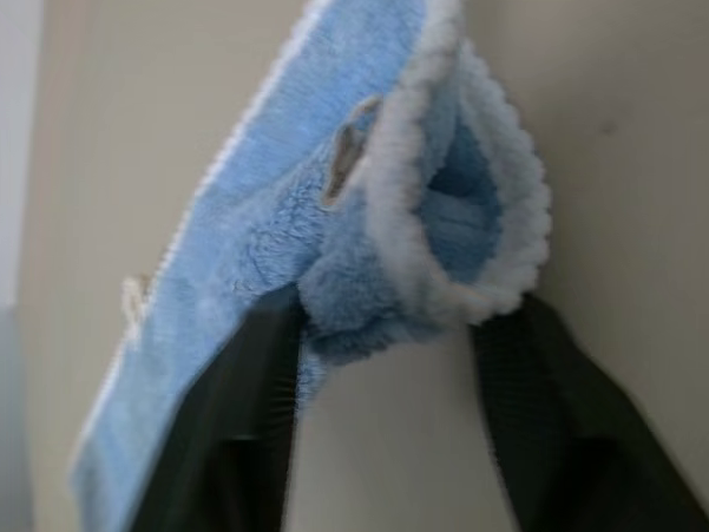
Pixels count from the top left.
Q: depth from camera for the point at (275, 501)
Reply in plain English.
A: Looks like 7.0 cm.
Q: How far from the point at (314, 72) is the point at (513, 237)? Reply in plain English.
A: About 7.1 cm, straight-line.
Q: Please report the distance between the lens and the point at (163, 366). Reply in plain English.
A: Looks like 20.9 cm.
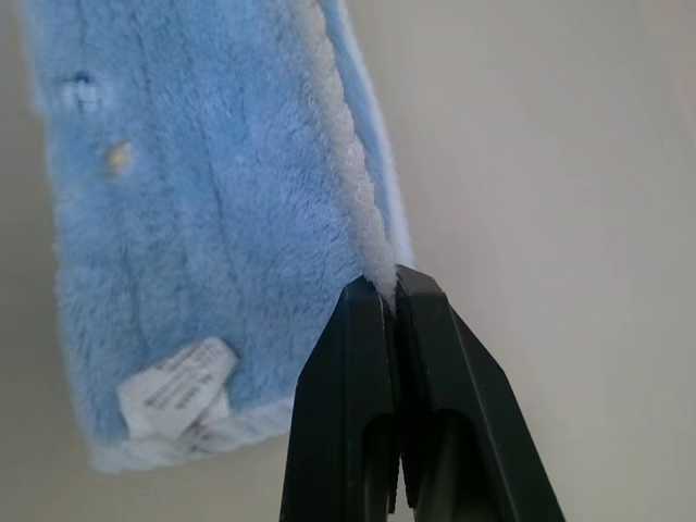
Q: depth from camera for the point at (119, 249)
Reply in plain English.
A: Looks like 11.7 cm.
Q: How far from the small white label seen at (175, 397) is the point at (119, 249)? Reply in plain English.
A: About 4.3 cm, straight-line.
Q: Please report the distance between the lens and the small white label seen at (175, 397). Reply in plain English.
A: Looks like 11.0 cm.
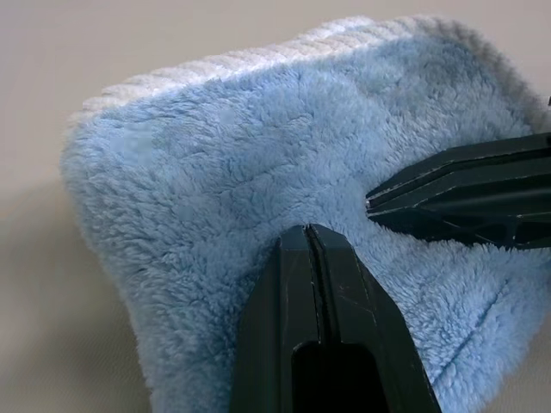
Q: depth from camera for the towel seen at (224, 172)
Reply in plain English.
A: Looks like 10.0 cm.
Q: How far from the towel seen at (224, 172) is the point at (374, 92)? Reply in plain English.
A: About 7.0 cm, straight-line.
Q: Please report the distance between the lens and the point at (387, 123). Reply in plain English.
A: Looks like 12.6 cm.
